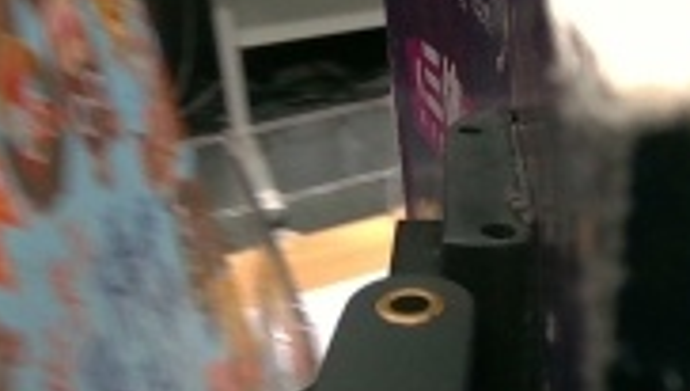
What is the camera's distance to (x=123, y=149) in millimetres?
264

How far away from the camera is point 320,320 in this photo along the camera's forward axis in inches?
17.38

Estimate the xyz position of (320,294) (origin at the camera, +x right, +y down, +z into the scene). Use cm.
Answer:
(-1.1, 5.3, 46.2)

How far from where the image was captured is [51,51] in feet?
0.72

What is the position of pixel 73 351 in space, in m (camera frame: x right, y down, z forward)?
(-0.059, 0.034, 0.196)

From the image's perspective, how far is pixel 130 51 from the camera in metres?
0.30

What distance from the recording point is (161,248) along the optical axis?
284 mm

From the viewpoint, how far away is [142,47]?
0.32m

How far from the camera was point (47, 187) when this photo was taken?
201 mm

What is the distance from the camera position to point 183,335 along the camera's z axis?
29.0cm

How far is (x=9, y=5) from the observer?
0.650 ft
